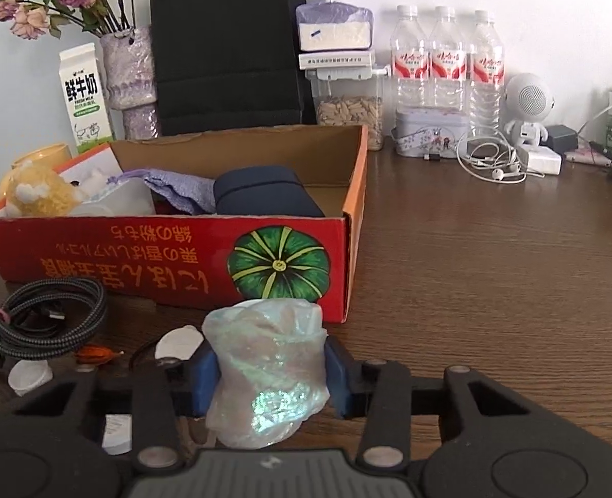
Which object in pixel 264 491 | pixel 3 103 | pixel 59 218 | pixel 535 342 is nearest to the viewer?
pixel 264 491

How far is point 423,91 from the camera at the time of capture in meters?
0.553

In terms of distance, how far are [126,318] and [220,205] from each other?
0.106m

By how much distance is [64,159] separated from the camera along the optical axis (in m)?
0.461

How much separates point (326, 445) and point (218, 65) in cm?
56.5

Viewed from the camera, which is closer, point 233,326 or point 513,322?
point 233,326

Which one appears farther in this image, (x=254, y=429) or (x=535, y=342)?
(x=535, y=342)

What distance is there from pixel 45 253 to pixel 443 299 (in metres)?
0.296

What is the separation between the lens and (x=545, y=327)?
0.211m

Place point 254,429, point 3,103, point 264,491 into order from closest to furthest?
point 264,491 < point 254,429 < point 3,103

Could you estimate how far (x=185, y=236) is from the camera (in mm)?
214

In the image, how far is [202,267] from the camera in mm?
224

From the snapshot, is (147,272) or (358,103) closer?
(147,272)

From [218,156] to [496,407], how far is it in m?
0.411

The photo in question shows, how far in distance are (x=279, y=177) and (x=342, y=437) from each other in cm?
20.0

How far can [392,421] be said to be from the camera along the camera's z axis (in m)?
0.069

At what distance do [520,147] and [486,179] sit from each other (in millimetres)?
112

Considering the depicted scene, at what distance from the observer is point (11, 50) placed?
28.11 inches

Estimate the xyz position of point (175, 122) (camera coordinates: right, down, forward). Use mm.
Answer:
(-223, -221, 616)

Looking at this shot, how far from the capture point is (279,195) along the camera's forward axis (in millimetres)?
266

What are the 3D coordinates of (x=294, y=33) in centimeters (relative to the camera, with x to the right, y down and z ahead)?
(-1.1, -31.3, 49.6)

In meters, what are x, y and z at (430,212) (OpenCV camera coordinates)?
(0.124, -0.035, 0.364)

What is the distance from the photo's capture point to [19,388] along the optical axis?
0.546 ft
